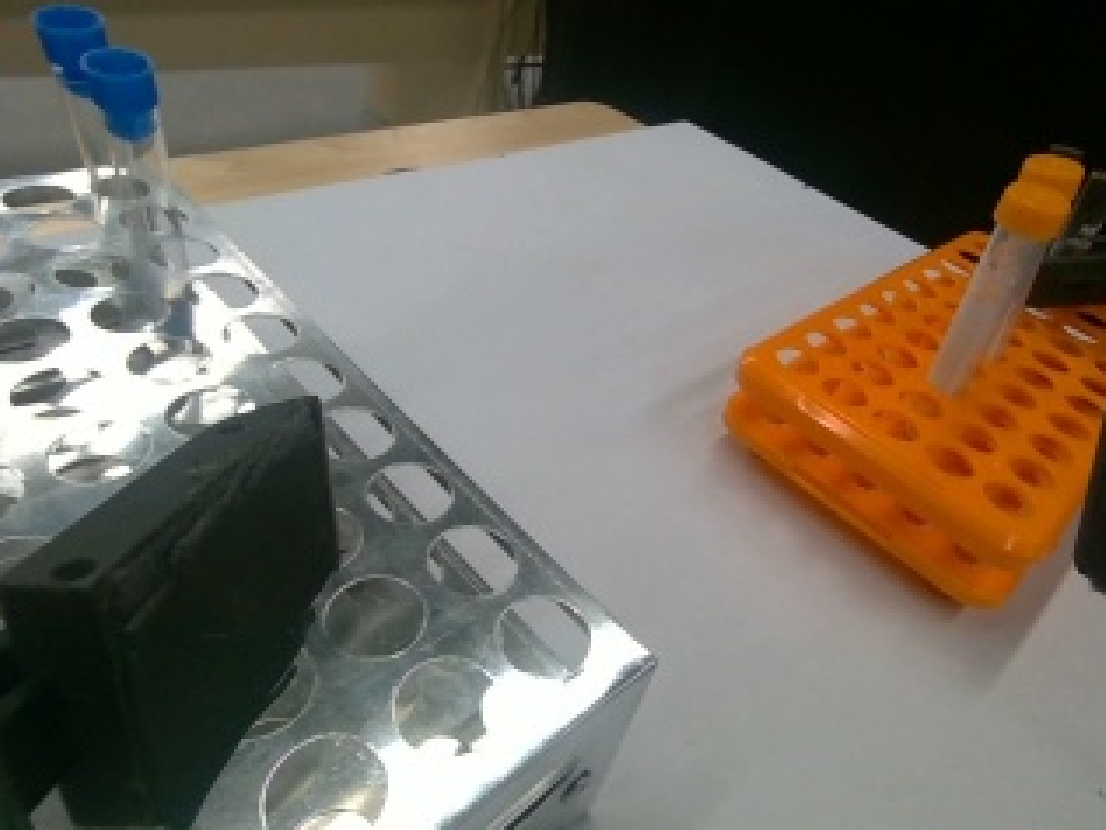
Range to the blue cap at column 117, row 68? I'd estimate 20.0 cm.
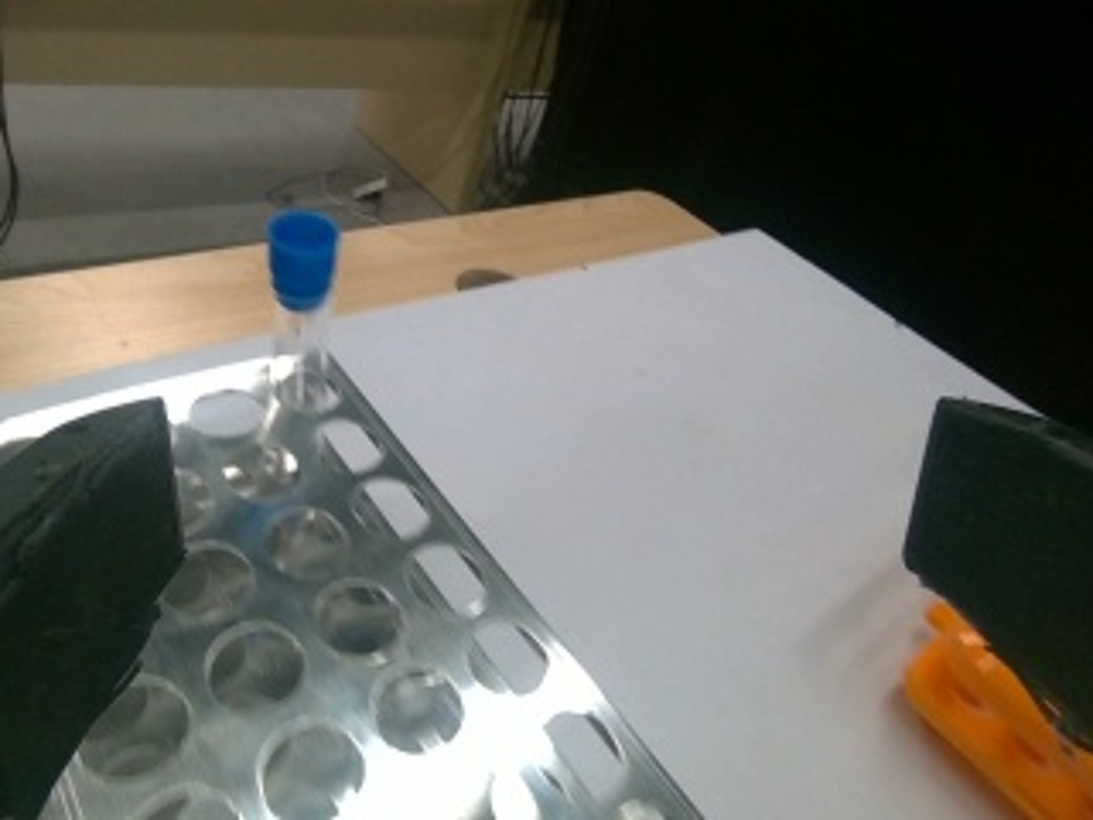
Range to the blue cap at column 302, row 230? I'd estimate 17.4 cm.
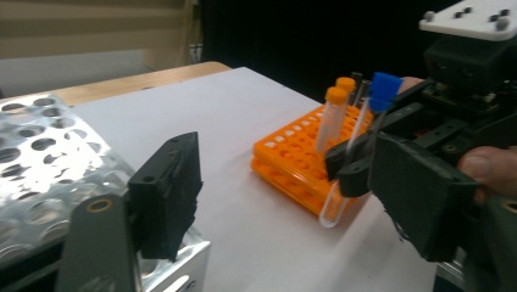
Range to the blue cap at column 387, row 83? I'd estimate 15.0 cm.
